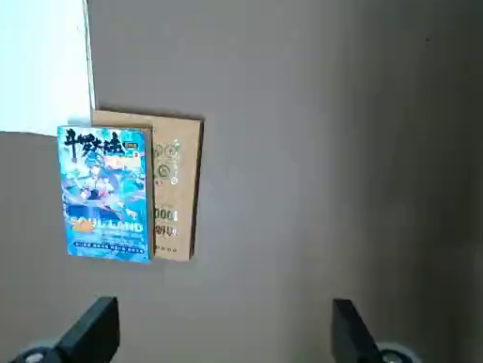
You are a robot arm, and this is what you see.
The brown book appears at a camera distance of 58 cm.
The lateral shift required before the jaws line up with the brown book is 11 cm left.
